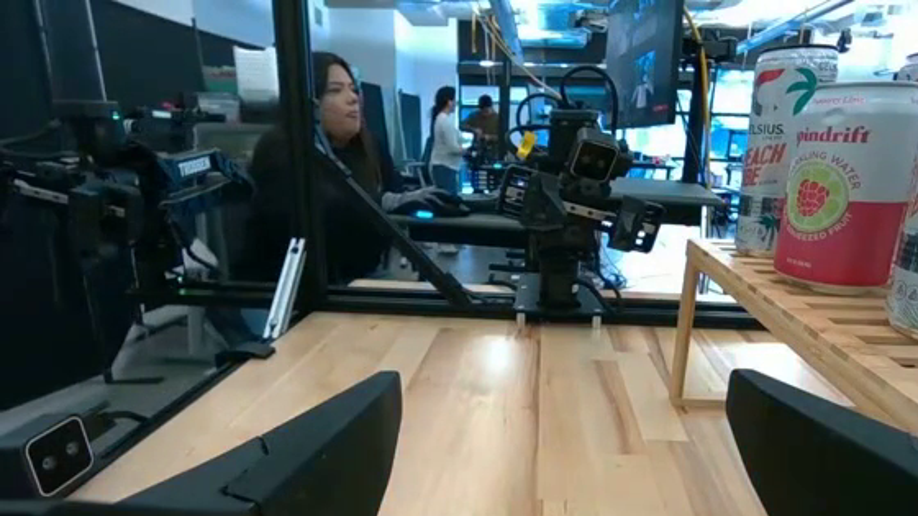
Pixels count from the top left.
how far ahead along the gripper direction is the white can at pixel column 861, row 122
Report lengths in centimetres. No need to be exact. 21
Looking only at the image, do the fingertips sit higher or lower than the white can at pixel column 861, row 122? lower
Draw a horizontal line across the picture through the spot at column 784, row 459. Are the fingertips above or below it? above
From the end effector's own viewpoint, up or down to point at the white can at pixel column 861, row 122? up
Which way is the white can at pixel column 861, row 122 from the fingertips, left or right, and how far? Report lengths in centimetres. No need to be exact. right: 18
